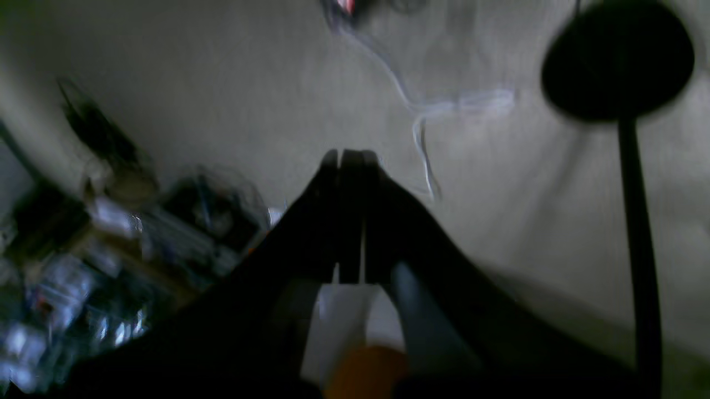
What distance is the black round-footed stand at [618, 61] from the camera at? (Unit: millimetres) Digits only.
470

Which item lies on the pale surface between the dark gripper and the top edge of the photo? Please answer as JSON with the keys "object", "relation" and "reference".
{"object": "thin white cable", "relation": "on", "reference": "pale surface"}

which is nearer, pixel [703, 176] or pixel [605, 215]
pixel [703, 176]

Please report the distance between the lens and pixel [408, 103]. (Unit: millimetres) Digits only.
714

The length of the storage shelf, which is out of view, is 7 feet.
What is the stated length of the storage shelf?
The stated length of the storage shelf is 7 feet.

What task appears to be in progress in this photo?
The gripper appears to be moving over a cluttered surface, but the specific task cannot be determined from this blurred view.

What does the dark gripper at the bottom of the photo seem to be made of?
It seems to be made of black plastic.

